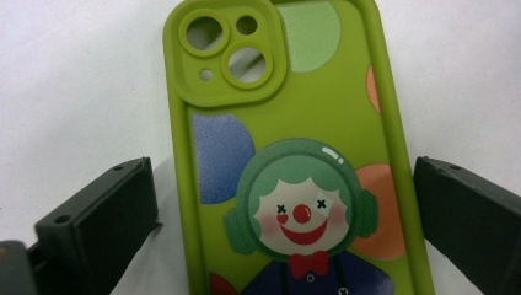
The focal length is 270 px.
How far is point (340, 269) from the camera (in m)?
0.085
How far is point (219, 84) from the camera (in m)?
0.092
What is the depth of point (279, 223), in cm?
8.7
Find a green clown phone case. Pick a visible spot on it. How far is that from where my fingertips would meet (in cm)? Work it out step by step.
Where the fingertips would meet: at (283, 165), depth: about 11.4 cm
Green clown phone case: at (301, 218), depth: about 8.7 cm
Ahead = object depth - fingertip depth = 8.7 - 11.4 = -2.7 cm
Right of the fingertips: about 0.4 cm
Down from the fingertips: about 1.6 cm
Straight-line distance = sqrt(ahead^2 + right^2 + down^2) = sqrt((-2.7)^2 + 0.4^2 + 1.6^2) = 3.2 cm
